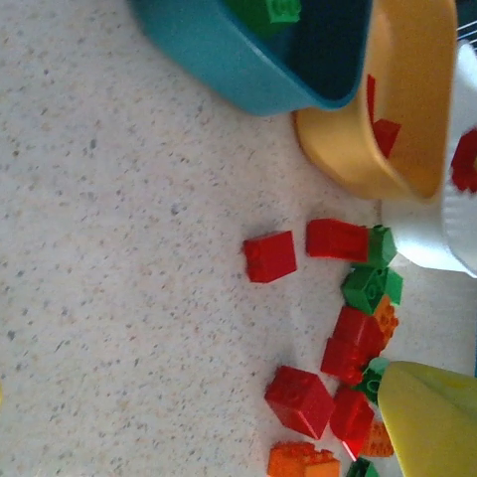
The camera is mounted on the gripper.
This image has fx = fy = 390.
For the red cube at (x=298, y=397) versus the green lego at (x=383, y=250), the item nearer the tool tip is the red cube.
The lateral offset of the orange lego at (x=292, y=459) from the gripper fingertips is 7.7cm to the right.
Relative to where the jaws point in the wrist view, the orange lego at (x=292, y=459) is 19.8cm down.
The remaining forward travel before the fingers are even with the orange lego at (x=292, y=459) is 10.9cm.
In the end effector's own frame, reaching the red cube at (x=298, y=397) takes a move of 7.9cm to the right, 15.2cm down and 12.6cm forward.
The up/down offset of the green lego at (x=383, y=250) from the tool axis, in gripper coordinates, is 9.7cm down.
